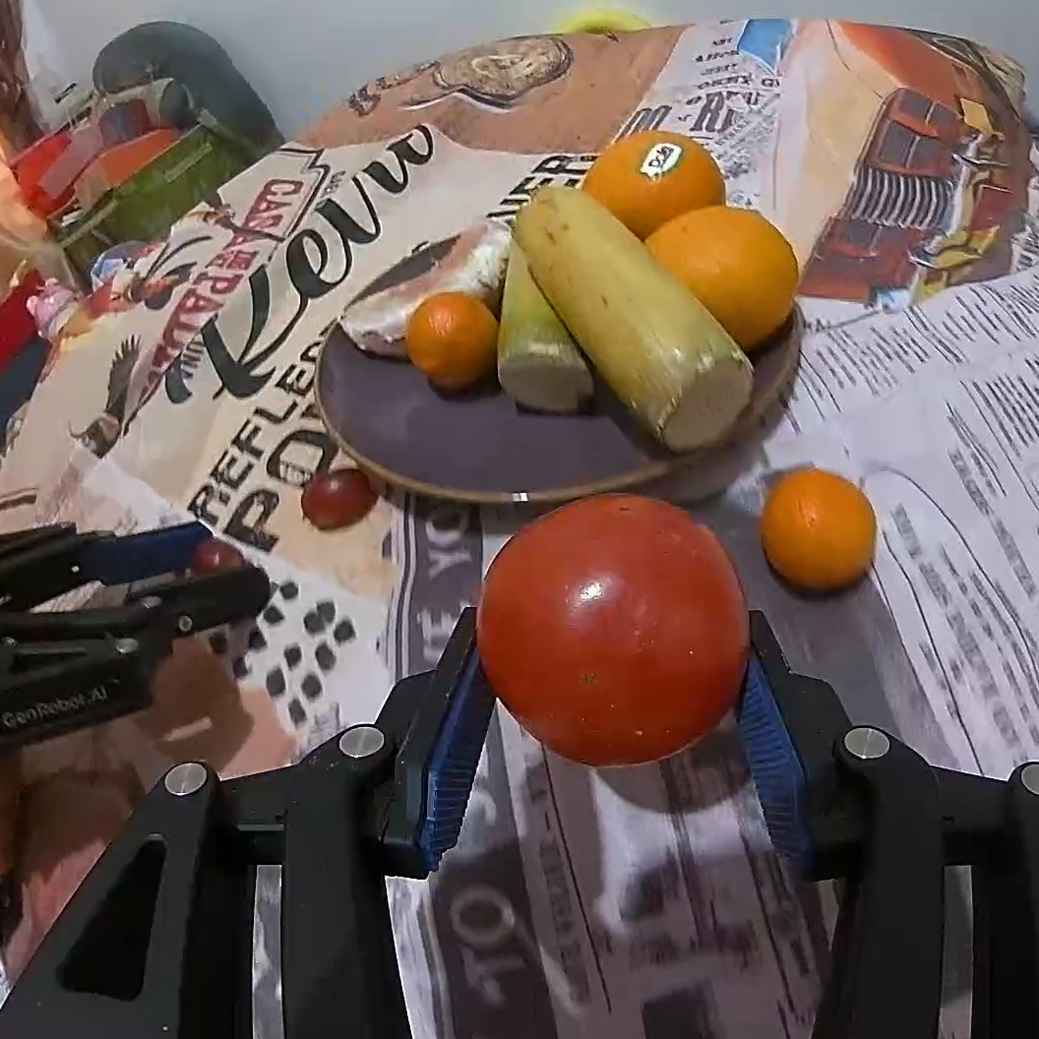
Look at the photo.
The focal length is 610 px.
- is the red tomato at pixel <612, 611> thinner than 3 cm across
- No
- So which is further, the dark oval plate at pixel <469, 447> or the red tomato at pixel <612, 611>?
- The dark oval plate
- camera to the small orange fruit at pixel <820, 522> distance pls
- 15.7 cm
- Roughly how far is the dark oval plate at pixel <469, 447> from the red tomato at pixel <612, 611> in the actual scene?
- 13.2 cm
